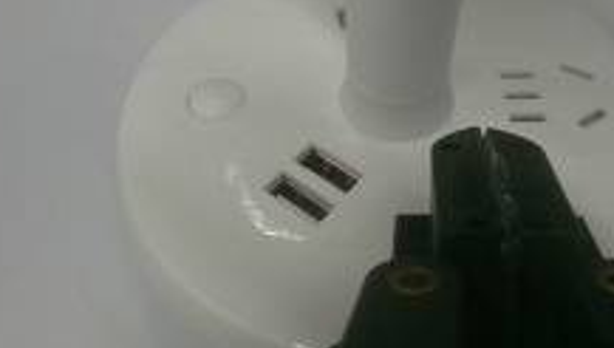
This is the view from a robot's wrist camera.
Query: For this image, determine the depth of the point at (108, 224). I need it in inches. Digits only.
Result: 6.1
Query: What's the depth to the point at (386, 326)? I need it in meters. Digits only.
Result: 0.064
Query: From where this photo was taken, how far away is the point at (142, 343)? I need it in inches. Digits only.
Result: 5.4
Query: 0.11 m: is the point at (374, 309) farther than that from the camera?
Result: No
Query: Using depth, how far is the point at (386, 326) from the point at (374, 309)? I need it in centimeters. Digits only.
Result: 0.3
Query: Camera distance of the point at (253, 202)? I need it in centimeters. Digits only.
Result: 12.0
